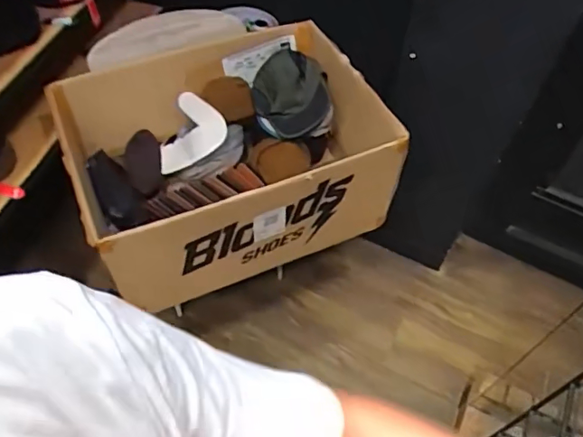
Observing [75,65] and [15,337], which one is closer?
[15,337]

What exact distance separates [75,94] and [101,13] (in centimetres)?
20.4

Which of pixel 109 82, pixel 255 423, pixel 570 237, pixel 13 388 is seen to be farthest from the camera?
pixel 570 237

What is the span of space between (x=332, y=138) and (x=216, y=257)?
0.496m

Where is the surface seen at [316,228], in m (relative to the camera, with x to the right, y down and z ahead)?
(0.060, 0.024, 1.236)

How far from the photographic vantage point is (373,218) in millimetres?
1321

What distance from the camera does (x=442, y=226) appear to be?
187.3 cm

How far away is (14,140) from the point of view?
1236mm

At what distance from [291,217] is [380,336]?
0.734 m

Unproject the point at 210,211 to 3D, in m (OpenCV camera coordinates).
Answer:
(-0.158, -0.013, 1.020)

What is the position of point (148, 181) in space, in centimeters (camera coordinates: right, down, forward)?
(-37.7, -9.9, 138.7)

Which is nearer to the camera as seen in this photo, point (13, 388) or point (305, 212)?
point (13, 388)

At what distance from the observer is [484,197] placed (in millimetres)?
1712

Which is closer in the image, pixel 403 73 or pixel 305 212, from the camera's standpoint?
pixel 305 212

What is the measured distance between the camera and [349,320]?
1750mm

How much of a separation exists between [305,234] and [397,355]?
0.680m

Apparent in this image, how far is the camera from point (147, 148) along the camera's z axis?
4.409 feet

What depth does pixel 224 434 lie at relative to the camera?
1.032 feet

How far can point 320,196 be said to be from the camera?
1159mm

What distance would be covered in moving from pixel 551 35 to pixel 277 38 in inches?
24.50

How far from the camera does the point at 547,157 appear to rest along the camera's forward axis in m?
1.494

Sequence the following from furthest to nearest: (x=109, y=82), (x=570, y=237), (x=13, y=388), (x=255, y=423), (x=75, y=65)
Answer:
(x=570, y=237) → (x=109, y=82) → (x=75, y=65) → (x=255, y=423) → (x=13, y=388)

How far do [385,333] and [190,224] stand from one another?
0.918 metres
